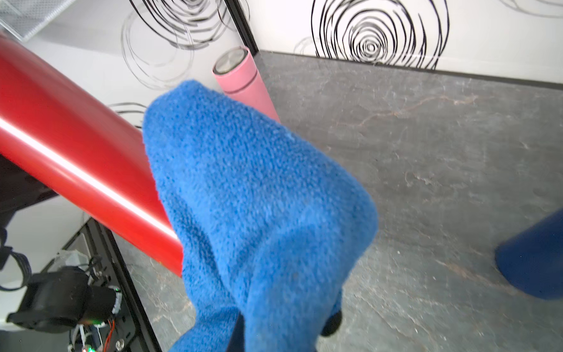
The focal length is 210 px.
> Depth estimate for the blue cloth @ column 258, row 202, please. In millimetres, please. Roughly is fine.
59 mm.
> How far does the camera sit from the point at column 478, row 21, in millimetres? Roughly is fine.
391 mm.
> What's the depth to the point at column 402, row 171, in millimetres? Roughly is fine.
377 mm.
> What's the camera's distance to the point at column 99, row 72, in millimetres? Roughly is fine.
513 mm.
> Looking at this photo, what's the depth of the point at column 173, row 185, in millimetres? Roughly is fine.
68 mm.
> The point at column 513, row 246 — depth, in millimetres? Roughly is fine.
256 mm.
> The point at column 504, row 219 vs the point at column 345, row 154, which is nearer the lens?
The point at column 504, row 219.
